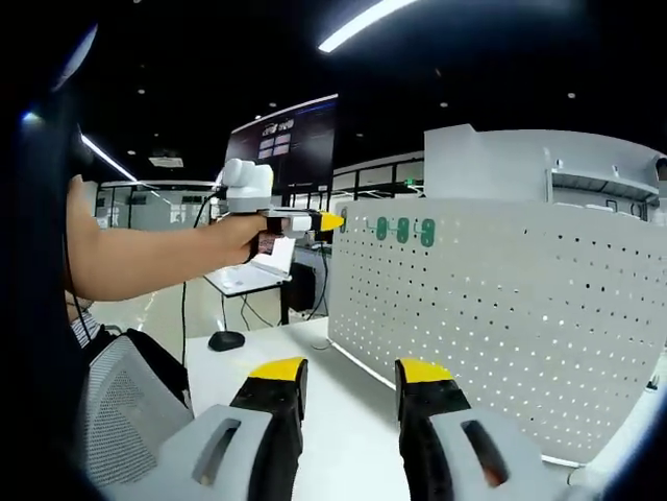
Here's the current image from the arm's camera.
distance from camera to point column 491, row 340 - 24.6 cm
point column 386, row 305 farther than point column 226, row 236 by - 15.1 cm
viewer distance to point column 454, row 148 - 246.5 cm
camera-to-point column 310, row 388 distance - 37.8 cm
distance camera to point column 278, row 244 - 83.4 cm
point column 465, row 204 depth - 28.0 cm
